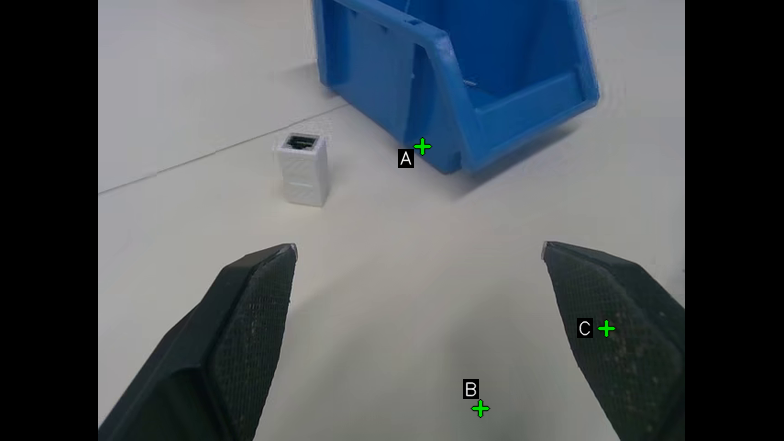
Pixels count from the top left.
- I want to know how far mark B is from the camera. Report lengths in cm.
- I'd say 12.1 centimeters.
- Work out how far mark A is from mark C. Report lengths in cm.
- Just about 16.1 centimeters.
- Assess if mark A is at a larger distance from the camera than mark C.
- Yes.
